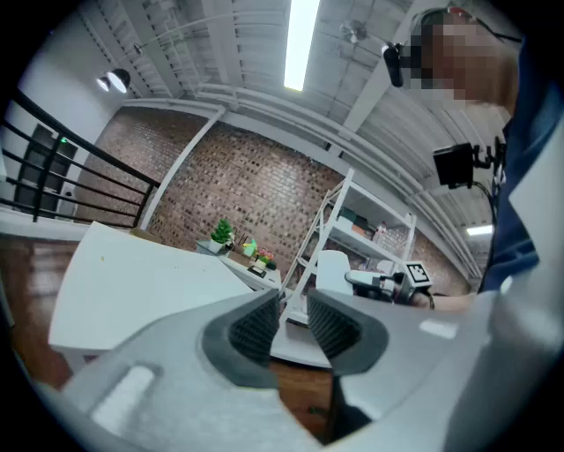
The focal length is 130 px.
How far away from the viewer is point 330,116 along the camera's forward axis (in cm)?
154.7

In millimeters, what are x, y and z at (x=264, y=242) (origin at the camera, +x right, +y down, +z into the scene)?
(-270, 236, 1588)

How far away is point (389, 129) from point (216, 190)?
2379 millimetres

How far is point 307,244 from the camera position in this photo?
1564 mm

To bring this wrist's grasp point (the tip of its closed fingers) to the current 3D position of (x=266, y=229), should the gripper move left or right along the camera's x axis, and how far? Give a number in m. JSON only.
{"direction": "left", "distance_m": 0.259}

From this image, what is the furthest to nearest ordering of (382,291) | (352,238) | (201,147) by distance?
(201,147) → (352,238) → (382,291)

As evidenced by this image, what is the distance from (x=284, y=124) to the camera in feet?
6.082

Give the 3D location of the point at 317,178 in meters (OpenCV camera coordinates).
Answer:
(0.421, -0.607, 1.760)

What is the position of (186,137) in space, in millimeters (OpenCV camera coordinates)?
(-1673, -1422, 1671)

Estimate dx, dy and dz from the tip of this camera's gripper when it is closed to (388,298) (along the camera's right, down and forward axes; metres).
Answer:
(0.201, 0.104, 0.104)

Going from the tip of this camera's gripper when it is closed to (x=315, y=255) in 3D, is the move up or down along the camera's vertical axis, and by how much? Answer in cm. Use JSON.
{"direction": "down", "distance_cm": 19.7}

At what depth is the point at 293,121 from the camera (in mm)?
1562

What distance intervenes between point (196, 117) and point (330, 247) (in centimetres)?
309.3

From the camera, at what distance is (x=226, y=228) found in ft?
3.115

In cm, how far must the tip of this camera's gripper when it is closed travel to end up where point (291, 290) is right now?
160.5

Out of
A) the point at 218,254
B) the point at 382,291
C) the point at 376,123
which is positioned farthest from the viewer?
the point at 376,123

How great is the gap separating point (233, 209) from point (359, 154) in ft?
5.821

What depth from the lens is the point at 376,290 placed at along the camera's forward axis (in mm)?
230

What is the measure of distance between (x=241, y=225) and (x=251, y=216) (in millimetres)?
171

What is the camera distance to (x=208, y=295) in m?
0.447

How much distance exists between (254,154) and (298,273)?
5.534ft

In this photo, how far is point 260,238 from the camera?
158.9 centimetres

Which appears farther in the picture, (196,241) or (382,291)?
(196,241)

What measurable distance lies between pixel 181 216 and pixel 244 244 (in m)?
1.059

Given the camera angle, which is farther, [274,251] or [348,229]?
[274,251]

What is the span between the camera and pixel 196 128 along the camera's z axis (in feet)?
5.601

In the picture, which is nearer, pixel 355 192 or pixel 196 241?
pixel 355 192
